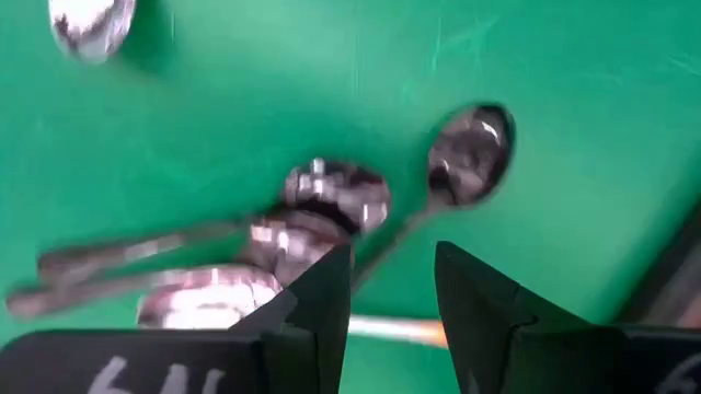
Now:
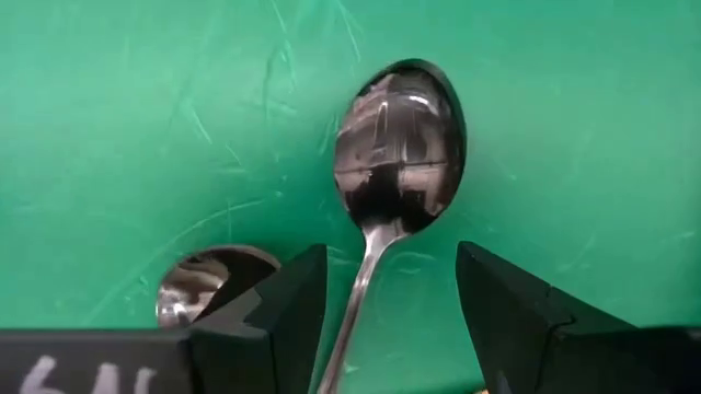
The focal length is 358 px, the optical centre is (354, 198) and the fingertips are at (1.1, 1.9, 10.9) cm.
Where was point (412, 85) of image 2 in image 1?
[490, 120]
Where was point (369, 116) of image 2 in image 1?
[459, 130]
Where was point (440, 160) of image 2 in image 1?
[484, 175]
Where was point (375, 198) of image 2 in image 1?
[443, 174]
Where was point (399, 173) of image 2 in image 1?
[459, 170]
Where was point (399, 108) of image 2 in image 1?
[476, 132]
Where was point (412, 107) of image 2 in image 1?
[484, 134]
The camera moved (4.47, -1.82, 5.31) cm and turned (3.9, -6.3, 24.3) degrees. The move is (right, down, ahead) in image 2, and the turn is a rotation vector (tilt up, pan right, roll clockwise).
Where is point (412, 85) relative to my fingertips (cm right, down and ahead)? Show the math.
In image 1: (490, 120)
Lens distortion: small
With the camera's turn undone = (490, 120) rotated by (-3.9, 6.3, -24.3) degrees = (492, 83)
Shift in x = 492 − 412 = 80 px
Pixels from centre = 492 − 354 = 138 px
Depth = (focal length × move right − pixels from centre × move ahead) / shift = (358 × 4.47 − 138 × 5.31) / 80 = (1600.26 − 732.78) / 80 = 867.48 / 80 = 10.8 cm
Right of the camera = (x − centre x) × depth / focal length = (412 − 354) × 10.8 / 358 = 1.7 cm
Down from the camera = (y − centre y) × depth / focal length = (85 − 198) × 10.8 / 358 = -3.4 cm
Offset = (right, down, depth) − fingertips = (1.7, -3.4, 10.8) − (1.1, 1.9, 10.9) = (0.6, -5.3, -0.1) cm
Between the fingers? no
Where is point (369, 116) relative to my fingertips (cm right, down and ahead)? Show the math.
In image 1: (459, 130)
Lens distortion: small
With the camera's turn undone = (459, 130) rotated by (-3.9, 6.3, -24.3) degrees = (467, 106)
Shift in x = 467 − 369 = 98 px
Pixels from centre = 467 − 354 = 113 px
Depth = (focal length × move right − pixels from centre × move ahead) / shift = (358 × 4.47 − 113 × 5.31) / 98 = (1600.26 − 600.03) / 98 = 1000.23 / 98 = 10.2 cm
Right of the camera = (x − centre x) × depth / focal length = (369 − 354) × 10.2 / 358 = 0.4 cm
Down from the camera = (y − centre y) × depth / focal length = (116 − 198) × 10.2 / 358 = -2.3 cm
Offset = (right, down, depth) − fingertips = (0.4, -2.3, 10.2) − (1.1, 1.9, 10.9) = (-0.7, -4.2, -0.7) cm
Between the fingers? no
